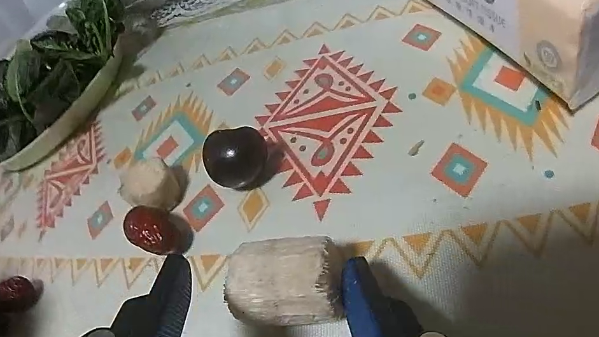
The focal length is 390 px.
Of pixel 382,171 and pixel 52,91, pixel 382,171 is lower.
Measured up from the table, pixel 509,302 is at 0.00 m.
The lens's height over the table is 0.13 m.
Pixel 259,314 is 0.02 m above the table.
